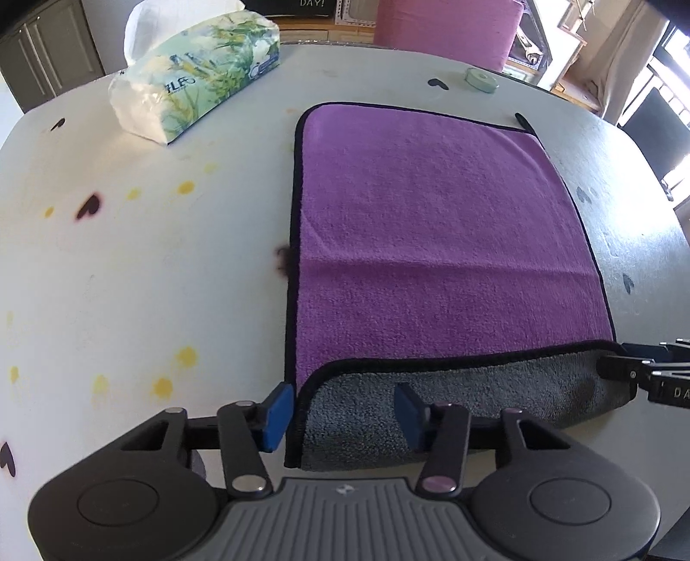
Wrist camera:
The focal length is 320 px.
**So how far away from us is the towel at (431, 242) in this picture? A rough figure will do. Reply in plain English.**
Measured from the camera, the towel at (431, 242) is 23 cm away.

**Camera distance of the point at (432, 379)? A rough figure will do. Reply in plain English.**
The point at (432, 379) lies at roughly 18 cm from the camera.

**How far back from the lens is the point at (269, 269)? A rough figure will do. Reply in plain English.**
The distance from the camera to the point at (269, 269) is 21 cm.

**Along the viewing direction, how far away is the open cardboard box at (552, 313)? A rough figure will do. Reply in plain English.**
I can't answer that: there isn't an open cardboard box in the photo.

